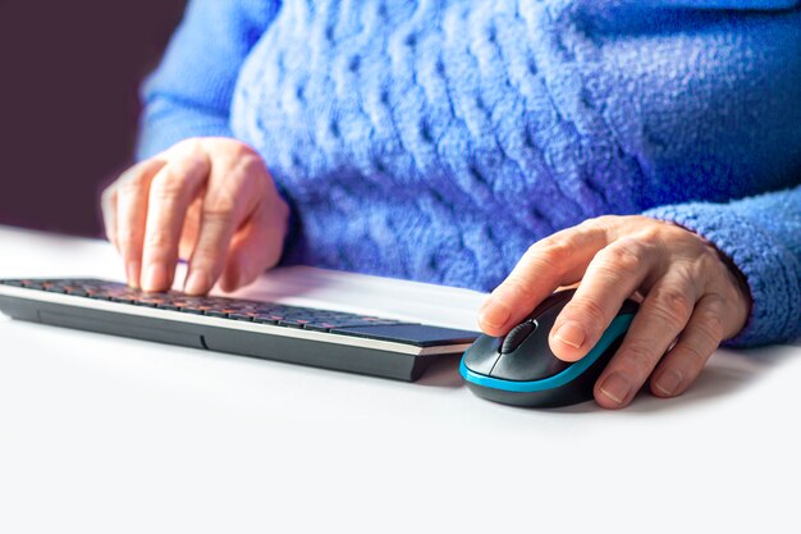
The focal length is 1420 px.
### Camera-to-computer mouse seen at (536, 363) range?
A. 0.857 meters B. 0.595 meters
B

